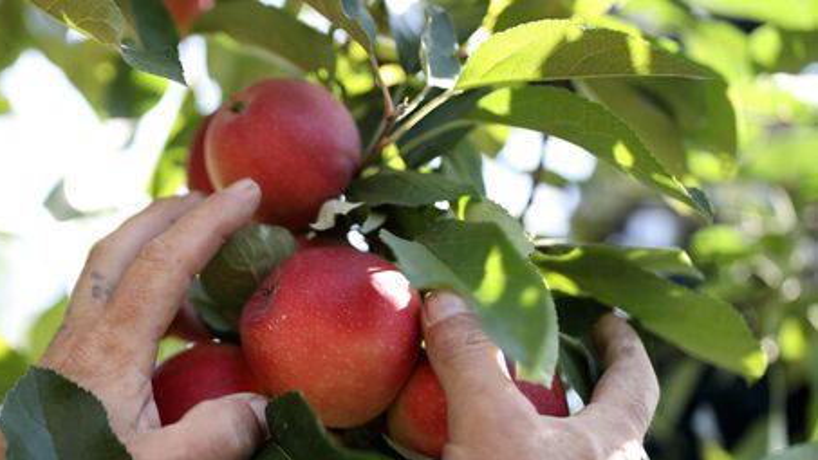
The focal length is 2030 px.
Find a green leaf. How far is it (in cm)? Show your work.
Location: (569, 56)
Opposite edges: (468, 58), (710, 71)
Size in the image = sqrt((710 - 468)**2 + (71 - 58)**2) = 242 px
Real size ~ 9.5 cm
Distance = focal length * real size / size in the image = 2030 * 9.5 / 242 = 79.7 cm
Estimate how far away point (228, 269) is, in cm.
82.5
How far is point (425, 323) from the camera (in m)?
0.771
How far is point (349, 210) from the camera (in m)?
0.815
